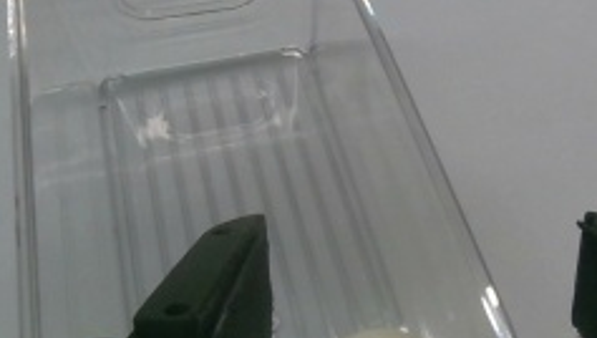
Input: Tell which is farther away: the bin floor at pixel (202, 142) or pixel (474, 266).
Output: the bin floor at pixel (202, 142)
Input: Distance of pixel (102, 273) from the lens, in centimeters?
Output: about 20.4 cm
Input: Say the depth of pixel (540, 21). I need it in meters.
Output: about 0.273 m
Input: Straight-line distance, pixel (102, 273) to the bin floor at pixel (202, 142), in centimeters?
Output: about 6.5 cm
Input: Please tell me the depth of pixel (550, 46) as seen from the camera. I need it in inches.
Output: about 10.4 in
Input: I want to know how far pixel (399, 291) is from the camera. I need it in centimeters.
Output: about 19.7 cm
